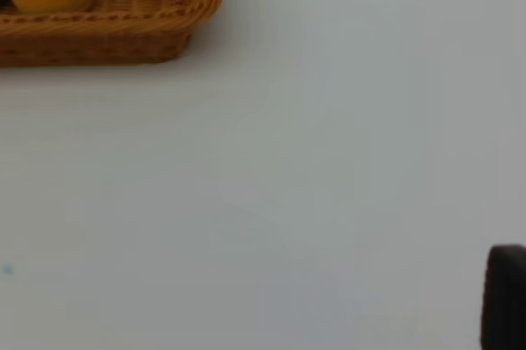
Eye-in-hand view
Aligning the TCP with the light orange-brown wicker basket at <137, 23> requires a shift to the left.
Along the camera's viewing axis, the light orange-brown wicker basket at <137, 23> is 48.2 cm out.
